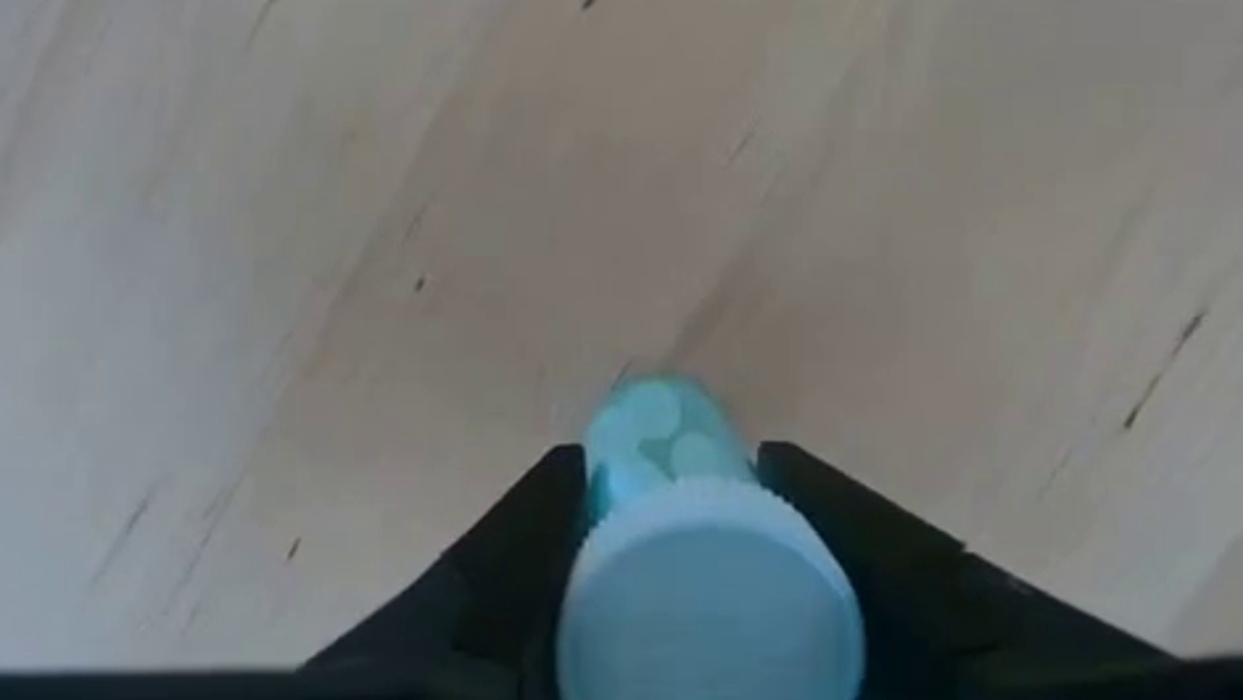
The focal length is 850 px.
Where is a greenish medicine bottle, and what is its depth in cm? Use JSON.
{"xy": [700, 590], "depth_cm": 6.8}
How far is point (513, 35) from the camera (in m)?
0.119
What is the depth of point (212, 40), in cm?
11.9
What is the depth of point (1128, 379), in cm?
12.8
